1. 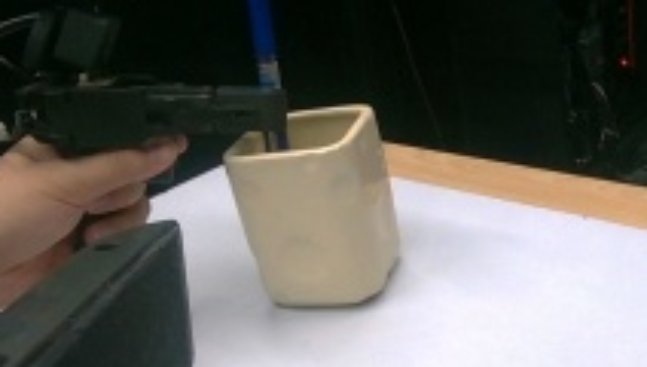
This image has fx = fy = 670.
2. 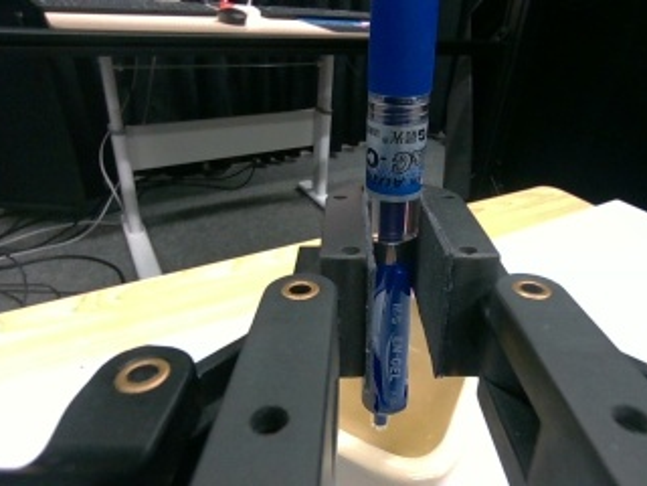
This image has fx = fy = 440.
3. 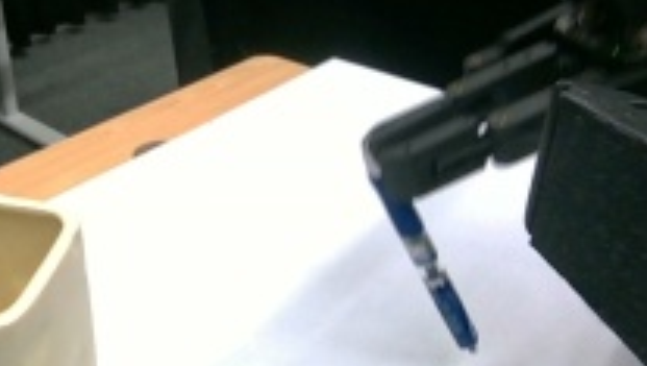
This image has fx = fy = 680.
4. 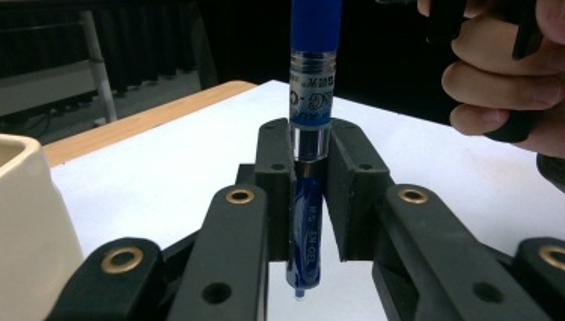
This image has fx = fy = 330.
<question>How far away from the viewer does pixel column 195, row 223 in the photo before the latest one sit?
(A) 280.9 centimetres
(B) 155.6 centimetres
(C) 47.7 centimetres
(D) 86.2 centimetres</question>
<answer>(C) 47.7 centimetres</answer>
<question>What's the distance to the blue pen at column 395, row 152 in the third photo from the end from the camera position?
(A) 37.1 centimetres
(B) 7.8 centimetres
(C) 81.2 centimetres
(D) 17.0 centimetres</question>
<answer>(B) 7.8 centimetres</answer>
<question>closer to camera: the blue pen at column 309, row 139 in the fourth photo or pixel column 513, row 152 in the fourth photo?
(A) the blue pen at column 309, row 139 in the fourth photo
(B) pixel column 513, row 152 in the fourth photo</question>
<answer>(A) the blue pen at column 309, row 139 in the fourth photo</answer>
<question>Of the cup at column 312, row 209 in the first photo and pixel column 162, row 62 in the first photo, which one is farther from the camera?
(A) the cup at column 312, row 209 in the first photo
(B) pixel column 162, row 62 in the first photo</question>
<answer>(B) pixel column 162, row 62 in the first photo</answer>
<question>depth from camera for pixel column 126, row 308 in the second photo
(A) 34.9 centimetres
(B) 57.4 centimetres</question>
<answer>(A) 34.9 centimetres</answer>
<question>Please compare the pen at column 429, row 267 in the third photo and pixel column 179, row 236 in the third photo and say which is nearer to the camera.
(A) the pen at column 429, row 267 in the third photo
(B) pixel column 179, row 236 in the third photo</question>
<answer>(A) the pen at column 429, row 267 in the third photo</answer>
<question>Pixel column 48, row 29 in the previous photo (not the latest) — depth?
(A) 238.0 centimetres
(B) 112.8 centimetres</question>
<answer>(A) 238.0 centimetres</answer>
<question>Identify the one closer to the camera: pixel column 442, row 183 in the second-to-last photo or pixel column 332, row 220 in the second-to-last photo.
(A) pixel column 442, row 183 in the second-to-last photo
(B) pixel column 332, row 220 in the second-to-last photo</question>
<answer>(A) pixel column 442, row 183 in the second-to-last photo</answer>
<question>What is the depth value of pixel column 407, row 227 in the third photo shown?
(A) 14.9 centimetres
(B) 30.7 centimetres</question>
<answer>(B) 30.7 centimetres</answer>
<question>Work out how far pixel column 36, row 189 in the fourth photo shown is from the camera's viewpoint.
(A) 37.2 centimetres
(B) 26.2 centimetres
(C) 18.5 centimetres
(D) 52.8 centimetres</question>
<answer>(C) 18.5 centimetres</answer>
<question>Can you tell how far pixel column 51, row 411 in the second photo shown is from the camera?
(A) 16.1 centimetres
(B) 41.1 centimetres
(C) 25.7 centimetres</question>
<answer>(C) 25.7 centimetres</answer>
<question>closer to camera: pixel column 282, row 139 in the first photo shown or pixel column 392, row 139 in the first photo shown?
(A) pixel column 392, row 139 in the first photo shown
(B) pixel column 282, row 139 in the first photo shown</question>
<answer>(B) pixel column 282, row 139 in the first photo shown</answer>
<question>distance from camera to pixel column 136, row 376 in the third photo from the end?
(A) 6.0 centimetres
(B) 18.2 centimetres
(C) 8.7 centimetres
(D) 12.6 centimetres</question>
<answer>(A) 6.0 centimetres</answer>
